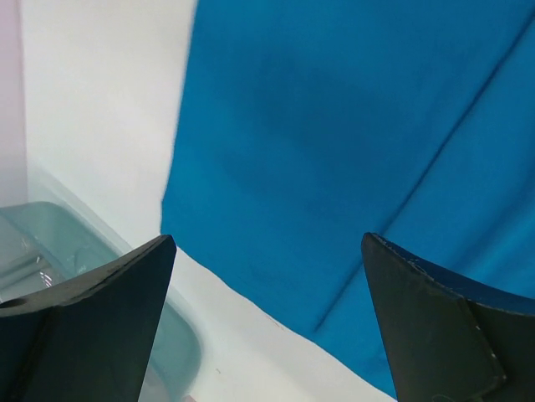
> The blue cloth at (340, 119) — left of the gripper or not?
no
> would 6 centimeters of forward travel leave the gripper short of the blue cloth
yes
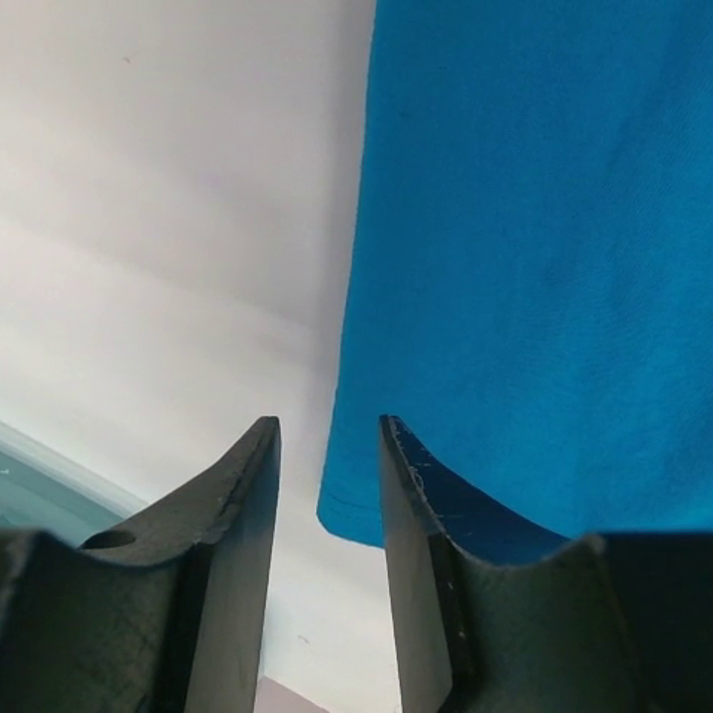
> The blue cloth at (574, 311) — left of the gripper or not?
no
